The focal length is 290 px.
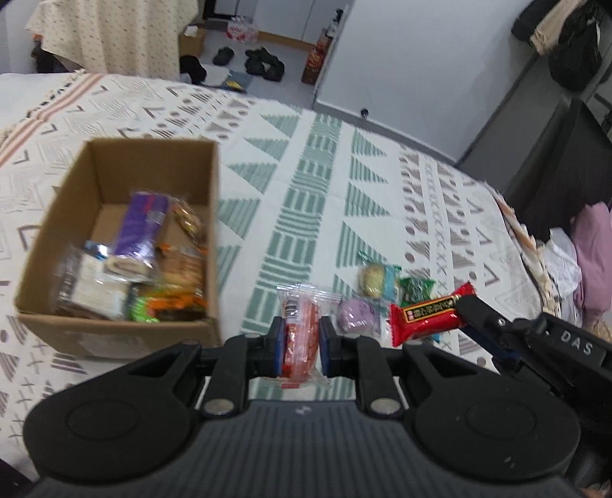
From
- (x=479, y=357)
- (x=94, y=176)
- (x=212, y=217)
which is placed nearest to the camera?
(x=212, y=217)

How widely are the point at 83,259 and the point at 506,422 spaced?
29.2 cm

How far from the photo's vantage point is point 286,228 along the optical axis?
35.7 cm

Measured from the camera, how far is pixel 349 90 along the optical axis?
1322mm

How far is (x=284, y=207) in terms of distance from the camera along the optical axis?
14.89 inches

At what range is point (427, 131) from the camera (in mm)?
1407

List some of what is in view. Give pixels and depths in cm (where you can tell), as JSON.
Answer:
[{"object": "dark green packet", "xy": [415, 289], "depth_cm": 32.4}, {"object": "patterned tablecloth", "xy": [306, 184], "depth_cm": 41.3}, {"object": "clear-wrapped orange snack stick", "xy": [302, 330]}, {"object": "red snack bar", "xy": [425, 314], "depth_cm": 18.4}, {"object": "round purple cake packet", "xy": [358, 316], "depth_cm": 28.6}, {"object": "cardboard box", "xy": [119, 333], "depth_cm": 14.8}]

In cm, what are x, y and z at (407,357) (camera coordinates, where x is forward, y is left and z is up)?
(8.7, -3.5, -3.4)

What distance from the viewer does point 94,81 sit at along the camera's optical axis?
45.1 centimetres

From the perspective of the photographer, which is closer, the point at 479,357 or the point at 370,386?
the point at 370,386

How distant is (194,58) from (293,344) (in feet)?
5.632

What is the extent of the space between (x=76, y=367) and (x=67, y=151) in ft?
1.155

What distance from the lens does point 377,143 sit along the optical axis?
530mm

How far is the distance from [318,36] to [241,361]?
272.5 cm

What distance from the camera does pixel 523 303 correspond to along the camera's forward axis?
1.238 ft

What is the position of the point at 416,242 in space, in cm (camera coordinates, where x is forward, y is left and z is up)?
(40.2, -17.2, 1.9)

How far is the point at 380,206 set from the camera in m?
0.424

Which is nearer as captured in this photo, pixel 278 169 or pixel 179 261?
pixel 179 261
